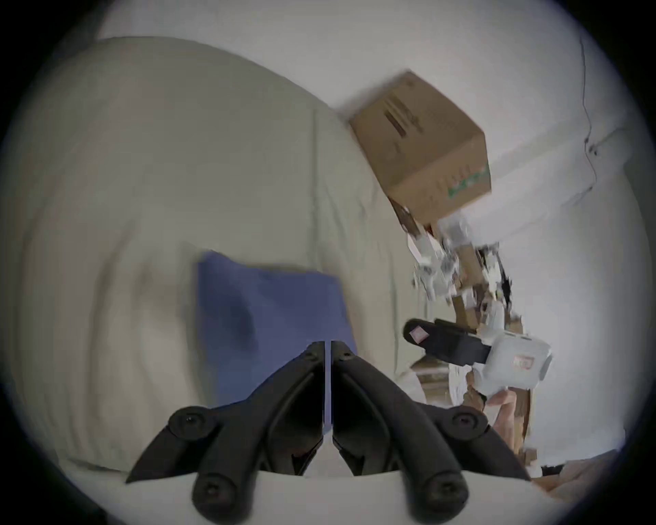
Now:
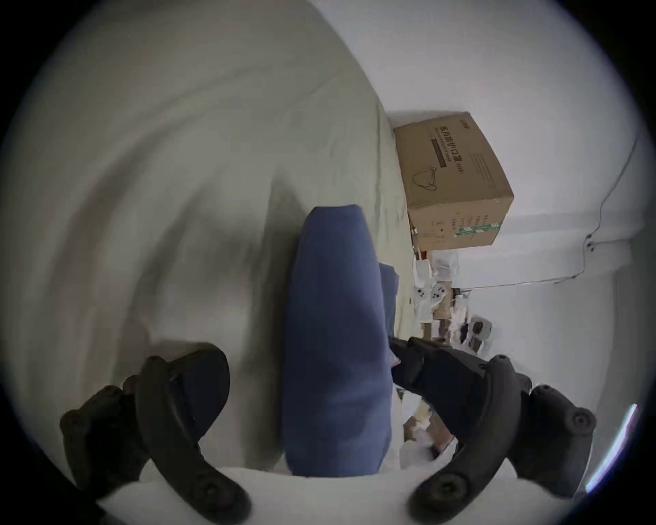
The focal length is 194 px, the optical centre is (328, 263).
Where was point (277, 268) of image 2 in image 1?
[194, 313]
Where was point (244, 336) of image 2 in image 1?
[180, 359]
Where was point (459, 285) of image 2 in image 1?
[483, 243]
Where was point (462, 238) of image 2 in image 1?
[457, 196]
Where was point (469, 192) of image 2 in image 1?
[438, 149]
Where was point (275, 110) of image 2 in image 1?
[169, 204]
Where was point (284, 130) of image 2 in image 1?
[179, 214]
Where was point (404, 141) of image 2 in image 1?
[362, 127]
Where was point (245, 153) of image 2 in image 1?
[154, 251]
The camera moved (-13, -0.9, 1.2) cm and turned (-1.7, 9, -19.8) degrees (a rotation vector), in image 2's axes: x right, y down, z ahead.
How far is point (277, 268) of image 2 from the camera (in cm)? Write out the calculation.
Match in image 1: (194, 313)
Lens distortion: too large to triangulate
Estimated depth ≈ 12.3 cm
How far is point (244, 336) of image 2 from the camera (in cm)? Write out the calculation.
Match in image 1: (180, 359)
Lens distortion: too large to triangulate
Estimated depth ≈ 9.5 cm
